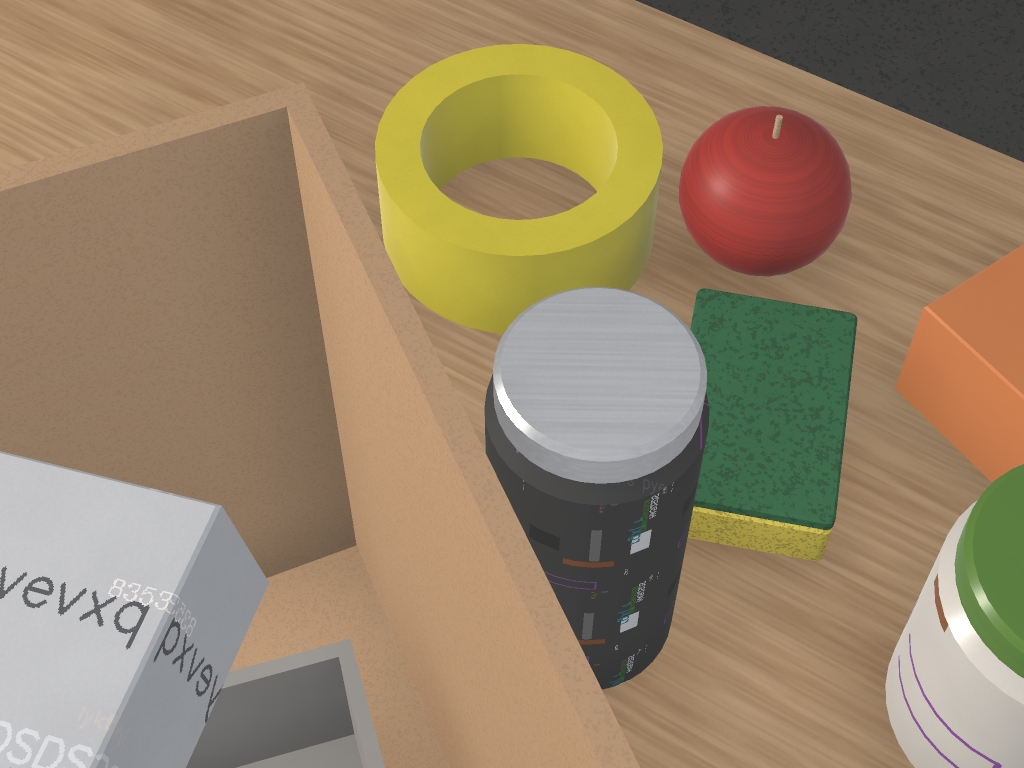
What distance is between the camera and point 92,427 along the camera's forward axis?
449 millimetres

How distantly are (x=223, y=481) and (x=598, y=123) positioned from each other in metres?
0.226

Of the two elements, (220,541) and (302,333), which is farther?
(302,333)

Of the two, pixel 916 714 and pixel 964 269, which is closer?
pixel 916 714

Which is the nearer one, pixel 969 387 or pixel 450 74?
pixel 969 387

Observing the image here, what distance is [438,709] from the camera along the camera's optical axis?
1.617 feet

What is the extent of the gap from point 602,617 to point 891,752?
0.116 m

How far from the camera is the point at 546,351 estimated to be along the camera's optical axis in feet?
1.414

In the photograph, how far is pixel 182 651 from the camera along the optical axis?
12.81 inches

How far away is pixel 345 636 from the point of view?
54.1 centimetres

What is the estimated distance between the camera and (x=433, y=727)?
0.522m

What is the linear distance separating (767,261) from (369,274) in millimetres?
282

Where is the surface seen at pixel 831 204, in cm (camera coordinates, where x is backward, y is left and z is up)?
(-59.6, -12.0, 6.7)

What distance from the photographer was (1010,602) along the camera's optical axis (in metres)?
0.437

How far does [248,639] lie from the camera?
0.540m

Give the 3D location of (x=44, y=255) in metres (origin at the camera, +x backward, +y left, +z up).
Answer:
(-0.389, 0.114, 0.031)

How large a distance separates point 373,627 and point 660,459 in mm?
162
